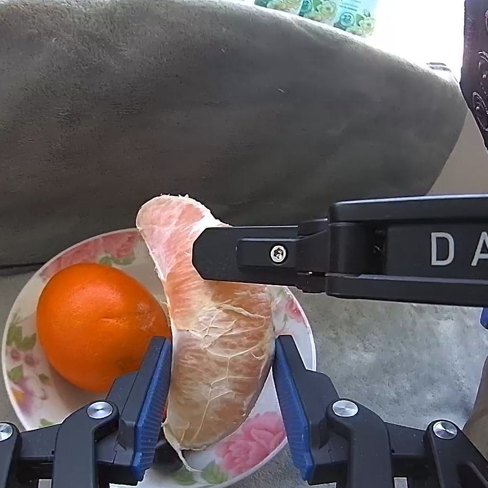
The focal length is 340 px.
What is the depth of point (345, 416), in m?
0.073
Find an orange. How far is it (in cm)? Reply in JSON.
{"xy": [98, 320], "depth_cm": 14.1}
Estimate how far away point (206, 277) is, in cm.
11.7
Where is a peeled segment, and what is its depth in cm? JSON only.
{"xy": [221, 323], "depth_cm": 11.4}
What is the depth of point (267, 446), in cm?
14.3
